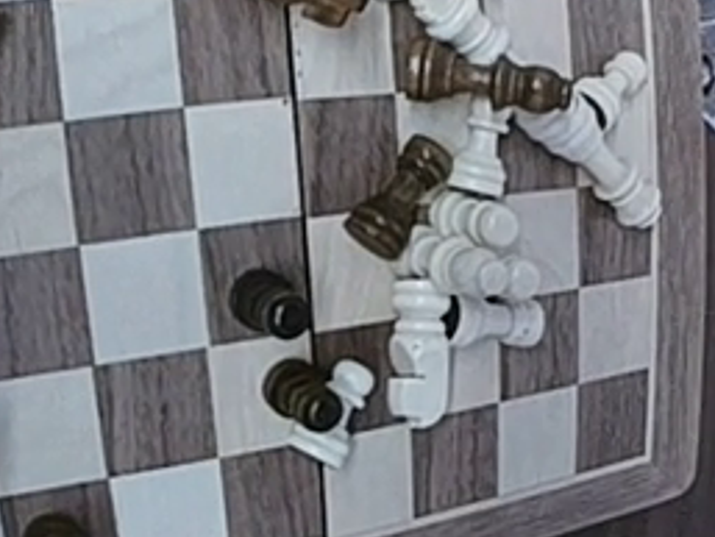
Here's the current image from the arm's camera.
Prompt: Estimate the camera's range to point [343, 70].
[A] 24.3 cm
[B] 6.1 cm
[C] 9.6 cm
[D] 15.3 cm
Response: [A] 24.3 cm

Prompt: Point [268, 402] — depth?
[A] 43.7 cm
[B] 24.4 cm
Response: [B] 24.4 cm

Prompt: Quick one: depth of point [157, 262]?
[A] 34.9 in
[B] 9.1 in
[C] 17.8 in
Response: [B] 9.1 in

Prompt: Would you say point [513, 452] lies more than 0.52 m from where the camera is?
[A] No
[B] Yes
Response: [A] No

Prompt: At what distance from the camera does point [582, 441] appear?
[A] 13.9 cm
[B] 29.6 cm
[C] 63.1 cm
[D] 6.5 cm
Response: [B] 29.6 cm

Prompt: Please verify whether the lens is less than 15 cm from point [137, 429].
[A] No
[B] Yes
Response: [A] No

